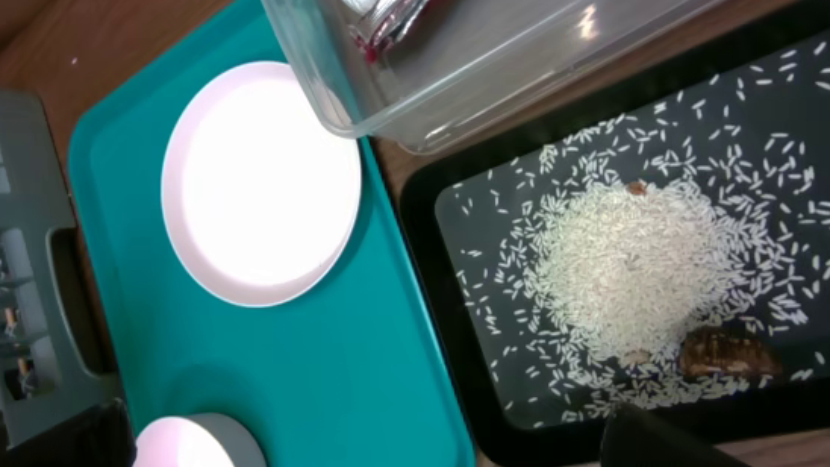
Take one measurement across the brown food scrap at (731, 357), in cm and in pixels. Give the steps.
Real size ≈ 2.3 cm
Endpoints: (731, 331), (731, 375)
Size in pixels = 375 − 331 = 44 px
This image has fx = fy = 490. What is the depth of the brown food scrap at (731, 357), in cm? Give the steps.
Distance = focal length × real size / size in pixels = 490 × 2.3 / 44 = 25.6 cm
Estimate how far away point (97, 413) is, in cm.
8.5
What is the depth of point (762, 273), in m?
0.26
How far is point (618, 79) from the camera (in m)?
0.29
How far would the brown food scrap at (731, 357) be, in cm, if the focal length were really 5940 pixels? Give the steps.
Distance = focal length × real size / size in pixels = 5940 × 2.3 / 44 = 310.5 cm
